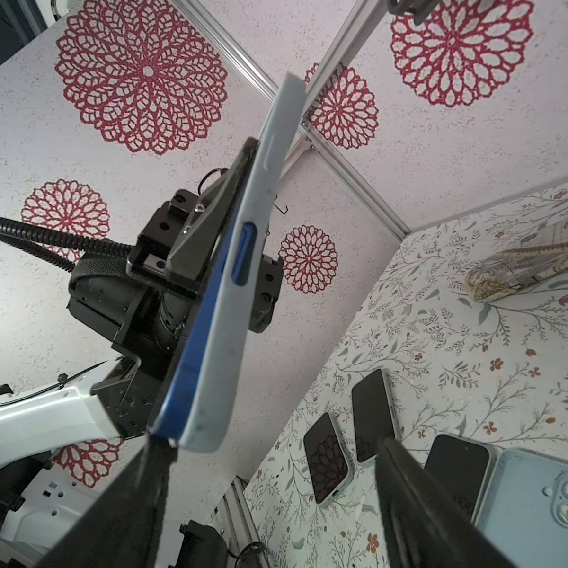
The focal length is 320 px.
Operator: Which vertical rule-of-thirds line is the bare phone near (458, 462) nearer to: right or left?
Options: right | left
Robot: right
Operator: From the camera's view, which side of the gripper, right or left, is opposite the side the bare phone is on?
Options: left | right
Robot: left
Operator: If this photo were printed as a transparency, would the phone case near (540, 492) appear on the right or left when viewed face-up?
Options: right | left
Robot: right
